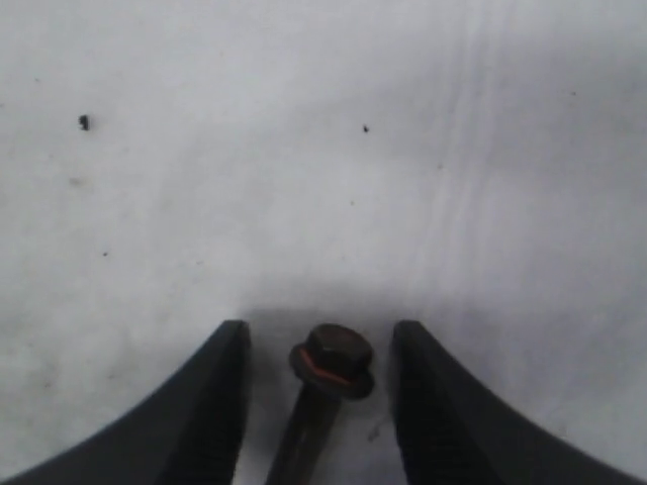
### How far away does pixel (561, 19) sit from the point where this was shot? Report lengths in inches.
4.8 in

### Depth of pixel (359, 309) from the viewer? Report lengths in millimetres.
128 mm

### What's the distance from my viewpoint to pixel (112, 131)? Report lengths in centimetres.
13.1 cm

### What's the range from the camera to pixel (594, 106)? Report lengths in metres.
0.121 m

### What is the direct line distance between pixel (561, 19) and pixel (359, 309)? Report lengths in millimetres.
87 mm

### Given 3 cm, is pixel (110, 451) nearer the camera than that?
no

